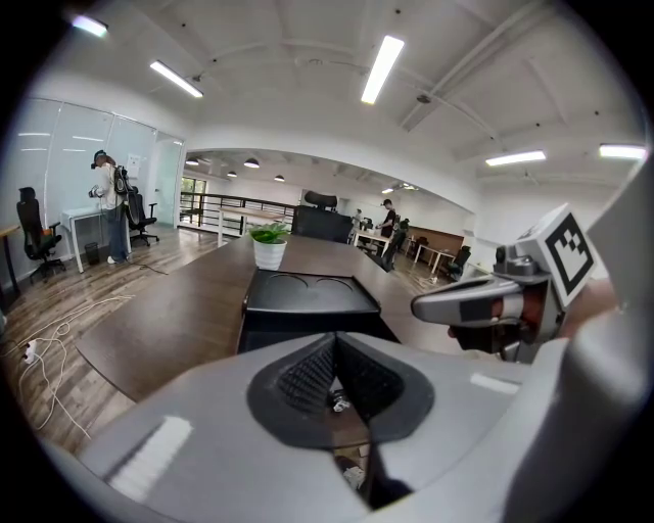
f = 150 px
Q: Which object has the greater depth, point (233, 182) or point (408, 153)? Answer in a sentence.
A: Of the two, point (233, 182) and point (408, 153), the farther is point (233, 182).
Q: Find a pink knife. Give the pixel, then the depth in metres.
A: No pink knife in view, so I can't say.
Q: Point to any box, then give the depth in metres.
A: (313, 297), 0.3 metres
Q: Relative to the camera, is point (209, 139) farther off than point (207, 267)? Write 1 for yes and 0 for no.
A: 1
